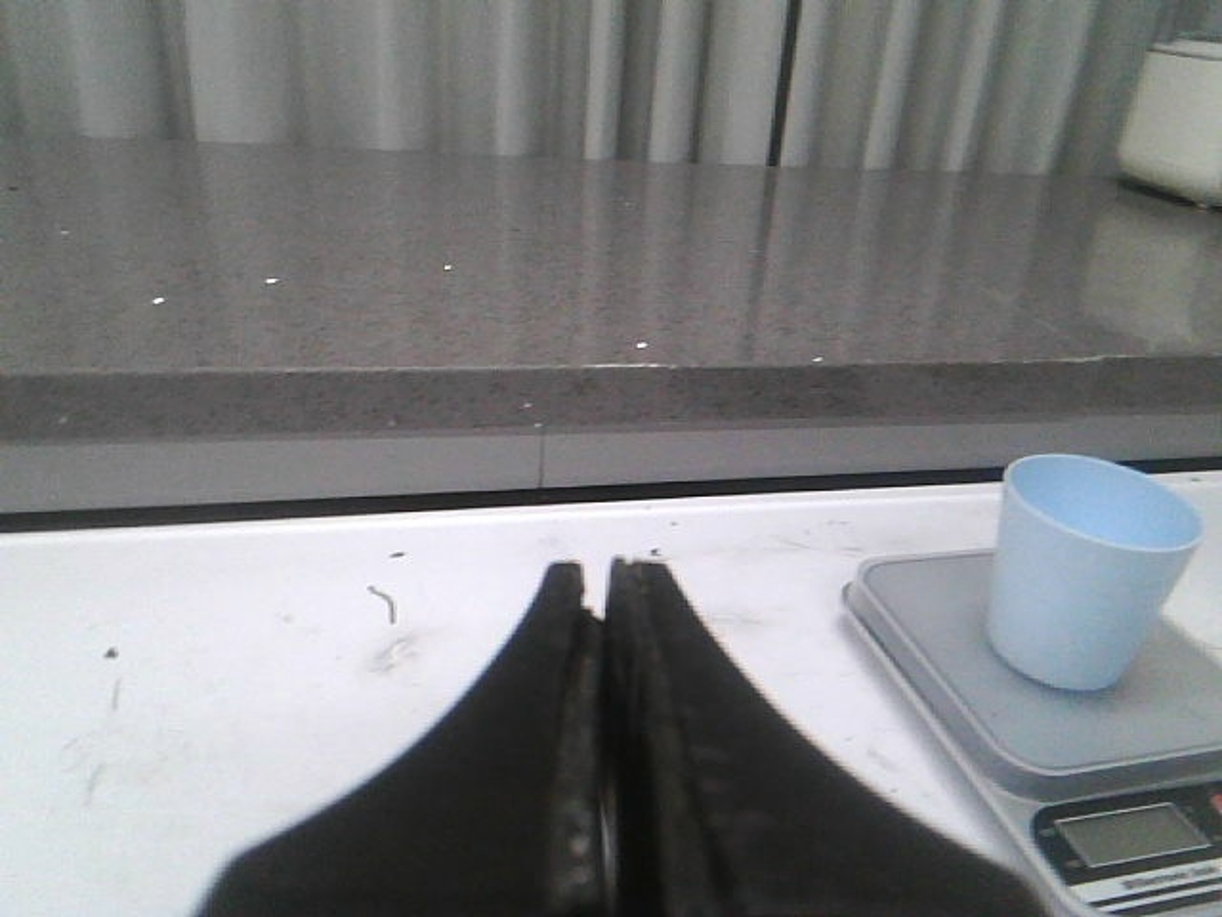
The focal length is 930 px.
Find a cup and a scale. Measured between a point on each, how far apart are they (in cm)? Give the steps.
Cup: at (1096, 543), depth ≈ 36.1 cm
Scale: at (1100, 782), depth ≈ 37.1 cm
Offset in the image plane ≈ 9.5 cm
Depth offset = 37.1 − 36.1 = 1.0 cm
Total distance = √(offset in the image plane² + depth offset²) = √(9.5² + 1.0²) = 9.6 cm
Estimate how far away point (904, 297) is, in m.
0.722
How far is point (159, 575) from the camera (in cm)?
49.9
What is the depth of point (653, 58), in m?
1.148
